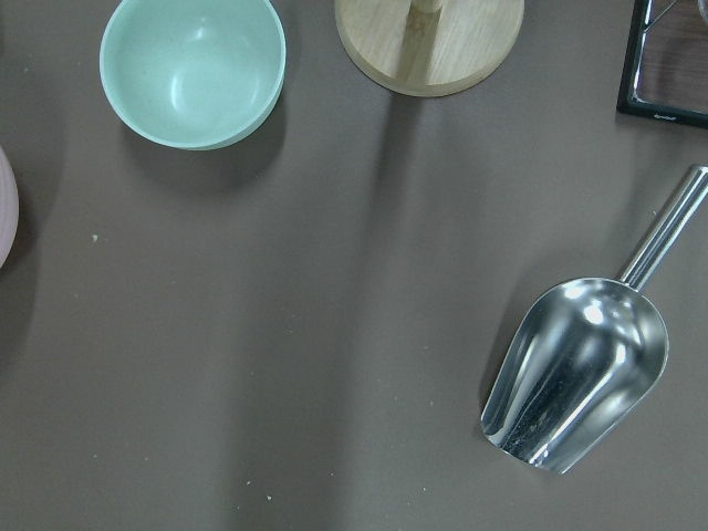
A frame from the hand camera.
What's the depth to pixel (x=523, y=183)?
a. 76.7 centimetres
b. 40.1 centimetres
b
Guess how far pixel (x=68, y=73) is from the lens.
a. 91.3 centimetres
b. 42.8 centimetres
b
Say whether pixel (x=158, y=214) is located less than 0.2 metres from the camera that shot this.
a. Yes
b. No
b
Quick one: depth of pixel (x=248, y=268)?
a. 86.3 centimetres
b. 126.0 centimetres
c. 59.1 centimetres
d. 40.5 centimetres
d
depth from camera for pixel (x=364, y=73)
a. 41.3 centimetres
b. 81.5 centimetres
a
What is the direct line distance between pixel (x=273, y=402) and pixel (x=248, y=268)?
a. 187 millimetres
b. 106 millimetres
b
